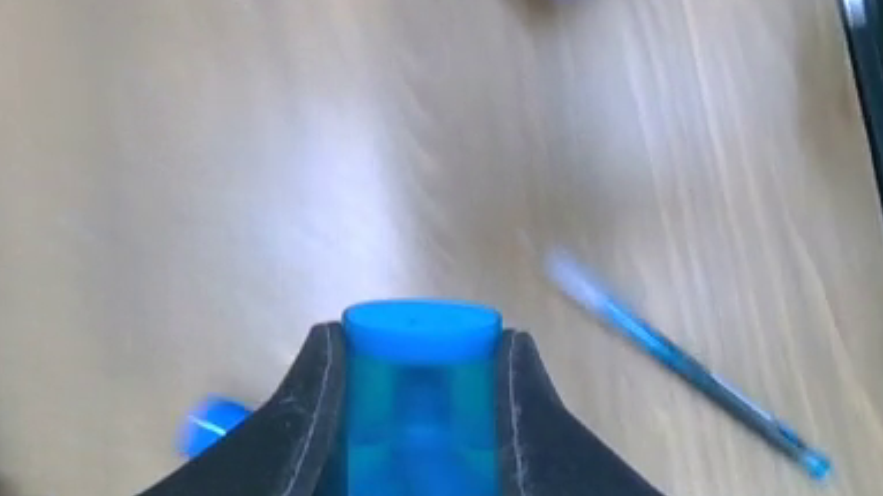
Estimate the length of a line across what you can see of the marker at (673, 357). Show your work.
Real size: about 14.3 cm
Edge pixels: (548, 260), (827, 476)
Size in the image = sqrt((827 - 548)^2 + (476 - 260)^2) = 353 px
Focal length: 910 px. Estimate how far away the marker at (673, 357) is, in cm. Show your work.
Distance = focal length * real size / size in the image = 910 * 14.3 / 353 = 36.9 cm
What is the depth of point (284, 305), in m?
0.382
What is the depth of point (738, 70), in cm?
40.5
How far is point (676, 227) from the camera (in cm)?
39.0
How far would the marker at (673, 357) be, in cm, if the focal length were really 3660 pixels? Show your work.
Distance = focal length * real size / size in the image = 3660 * 14.3 / 353 = 148.3 cm
